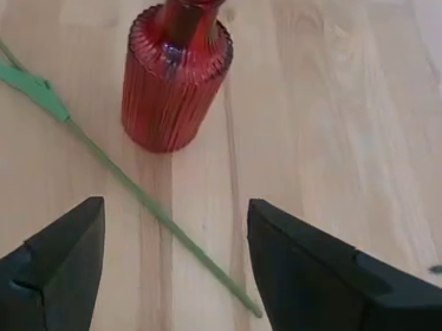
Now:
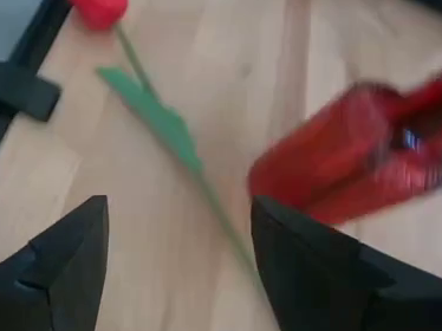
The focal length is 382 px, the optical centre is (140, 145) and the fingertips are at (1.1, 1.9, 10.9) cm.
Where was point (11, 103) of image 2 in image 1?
out of view
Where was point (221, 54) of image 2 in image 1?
[86, 17]
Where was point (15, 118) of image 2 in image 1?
out of view
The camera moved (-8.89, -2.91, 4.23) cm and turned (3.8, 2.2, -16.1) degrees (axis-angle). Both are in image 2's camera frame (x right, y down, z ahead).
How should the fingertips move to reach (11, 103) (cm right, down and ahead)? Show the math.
Same point in image 1: out of view, so can't triangulate
Estimated depth ≈ 21.3 cm
Right of the camera = (x - centre x) · depth / focal length = (11 - 140) · 21.3 / 382 = -7.2 cm
Down from the camera = (y - centre y) · depth / focal length = (103 - 145) · 21.3 / 382 = -2.3 cm
Offset = (right, down, depth) - fingertips = (-7.2, -2.3, 21.3) - (1.1, 1.9, 10.9) = (-8.3, -4.2, 10.4) cm
Between the fingers? no
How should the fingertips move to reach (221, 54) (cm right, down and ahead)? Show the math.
Same point in image 1: (86, 17)
Lens distortion: small
Without the rotation = (86, 17) rotated by (-3.8, -2.2, 16.1) degrees = (106, 32)
Shift in x = 106 - 221 = -115 px
Pixels from centre = 106 - 140 = -34 px
Depth = (focal length · move right - pixels from centre · move ahead) / shift = (382 · (-8.89) - (-34) · 4.23) / (-115) = (-3395.98 - (-143.82)) / (-115) = -3252.16 / (-115) = 28.3 cm
Right of the camera = (x - centre x) · depth / focal length = (221 - 140) · 28.3 / 382 = 6.0 cm
Down from the camera = (y - centre y) · depth / focal length = (54 - 145) · 28.3 / 382 = -6.7 cm
Offset = (right, down, depth) - fingertips = (6.0, -6.7, 28.3) - (1.1, 1.9, 10.9) = (4.9, -8.6, 17.4) cm
Between the fingers? no
